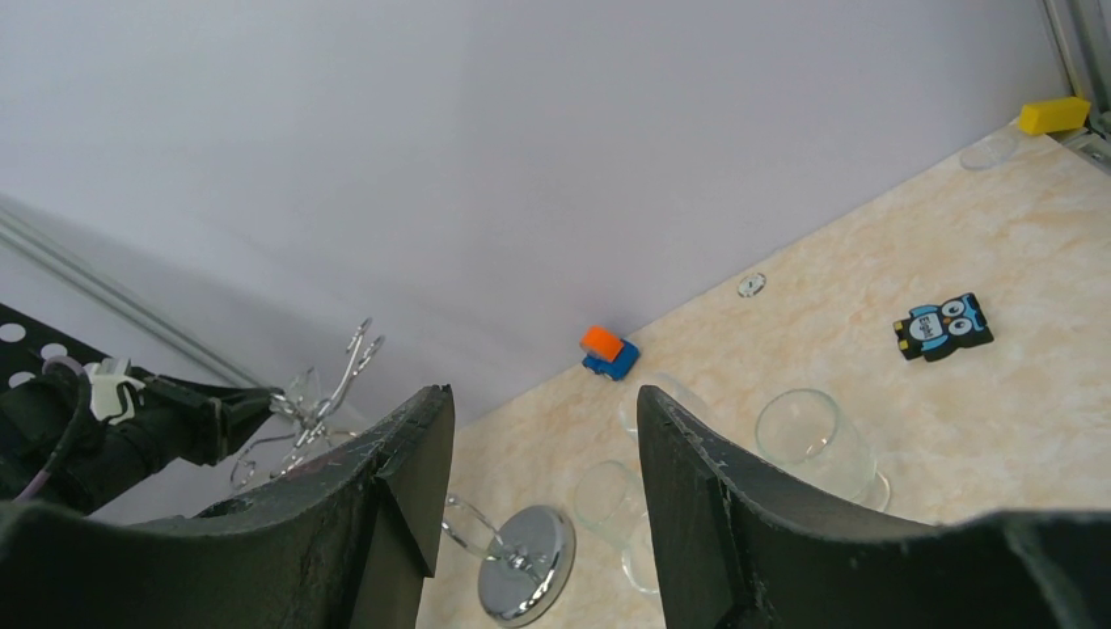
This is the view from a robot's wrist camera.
Q1. How wide does the hand have to open to take the owl toy at (942, 328)? Use centimeters. Just the number.
A1. 4.8

